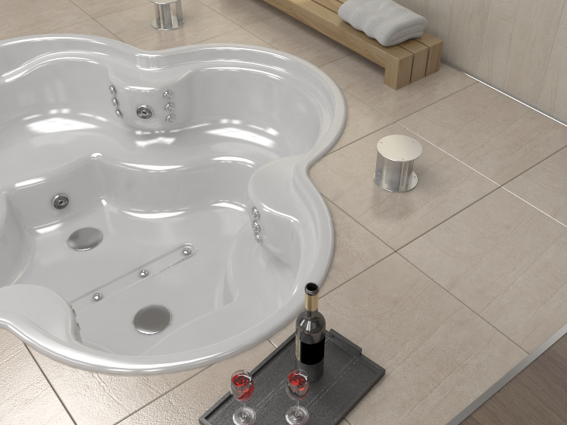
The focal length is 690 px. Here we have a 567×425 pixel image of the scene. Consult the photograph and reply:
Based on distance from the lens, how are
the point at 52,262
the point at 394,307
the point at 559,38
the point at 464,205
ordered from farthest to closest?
the point at 52,262, the point at 559,38, the point at 464,205, the point at 394,307

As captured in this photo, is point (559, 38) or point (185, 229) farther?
point (185, 229)

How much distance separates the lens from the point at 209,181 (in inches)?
123

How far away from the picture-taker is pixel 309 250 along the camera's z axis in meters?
2.13

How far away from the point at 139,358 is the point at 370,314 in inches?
24.4

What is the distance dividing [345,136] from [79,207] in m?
1.34

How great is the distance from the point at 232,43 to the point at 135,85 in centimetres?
47

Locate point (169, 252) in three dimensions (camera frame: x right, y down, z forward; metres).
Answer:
(-0.49, 0.17, 2.98)

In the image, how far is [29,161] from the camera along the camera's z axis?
3.06 metres

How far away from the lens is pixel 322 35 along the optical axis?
3.13 metres

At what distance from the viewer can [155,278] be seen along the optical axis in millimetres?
2861

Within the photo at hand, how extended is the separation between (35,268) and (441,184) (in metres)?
1.71

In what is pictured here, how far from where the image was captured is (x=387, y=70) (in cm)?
275

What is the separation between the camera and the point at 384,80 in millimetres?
2787

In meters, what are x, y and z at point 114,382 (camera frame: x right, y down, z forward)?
(-0.41, 0.42, 1.72)

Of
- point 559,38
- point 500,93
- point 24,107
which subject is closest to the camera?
point 559,38

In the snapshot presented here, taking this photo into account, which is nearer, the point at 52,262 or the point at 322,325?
the point at 322,325

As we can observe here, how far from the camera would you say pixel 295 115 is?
2.98 meters

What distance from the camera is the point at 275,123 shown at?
10.2ft

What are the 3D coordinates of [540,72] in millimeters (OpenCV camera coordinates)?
(980, -536, 2573)

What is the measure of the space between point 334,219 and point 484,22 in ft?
3.70

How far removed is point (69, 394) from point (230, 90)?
1725 mm

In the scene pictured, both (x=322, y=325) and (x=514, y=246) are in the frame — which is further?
(x=514, y=246)
